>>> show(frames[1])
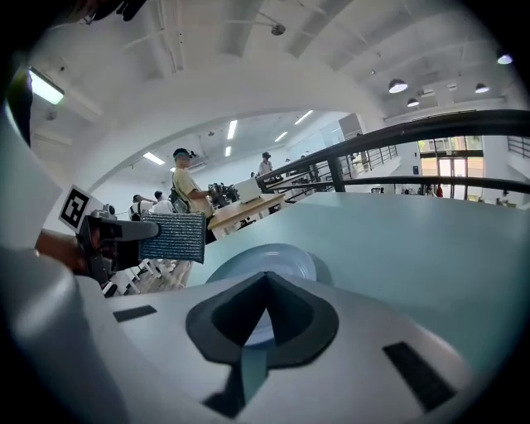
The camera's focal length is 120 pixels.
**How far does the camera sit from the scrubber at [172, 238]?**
18.0 centimetres

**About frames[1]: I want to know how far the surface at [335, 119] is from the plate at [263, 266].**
595.9 centimetres

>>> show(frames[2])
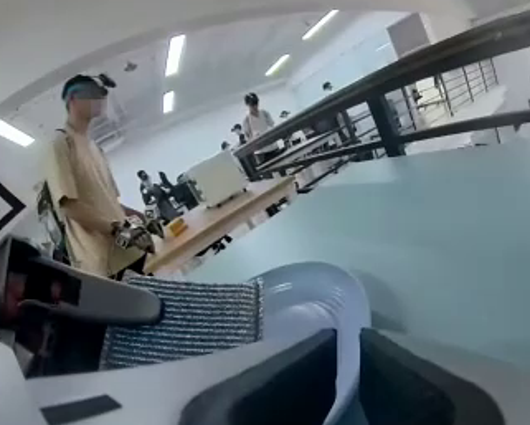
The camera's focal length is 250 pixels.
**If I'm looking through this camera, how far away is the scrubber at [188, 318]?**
20.0 centimetres

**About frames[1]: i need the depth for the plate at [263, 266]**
30.3 centimetres

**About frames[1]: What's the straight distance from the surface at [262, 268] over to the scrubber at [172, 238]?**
21.6 centimetres

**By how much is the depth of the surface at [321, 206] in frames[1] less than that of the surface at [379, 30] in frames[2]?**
356.1 centimetres

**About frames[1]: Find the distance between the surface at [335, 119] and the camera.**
397.9 centimetres

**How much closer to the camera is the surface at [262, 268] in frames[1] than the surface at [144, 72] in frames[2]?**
375.9 centimetres

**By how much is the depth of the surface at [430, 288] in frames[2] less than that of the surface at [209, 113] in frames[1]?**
137.1 centimetres

